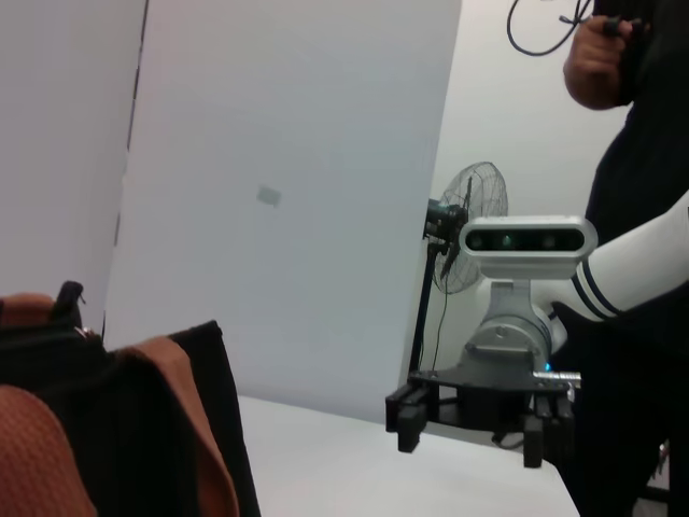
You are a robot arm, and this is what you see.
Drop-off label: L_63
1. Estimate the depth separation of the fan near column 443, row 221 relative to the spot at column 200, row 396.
Roughly 231.2 centimetres
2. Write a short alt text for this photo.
A robot arm with a gripper and a camera reaches over a white surface, with a person and a fan behind it.
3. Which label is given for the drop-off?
L_63
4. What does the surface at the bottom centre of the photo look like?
It is a plain, flat white surface, like a tabletop.
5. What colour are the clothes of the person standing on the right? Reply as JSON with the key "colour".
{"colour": "black"}
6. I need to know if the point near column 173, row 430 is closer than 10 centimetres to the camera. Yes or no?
No
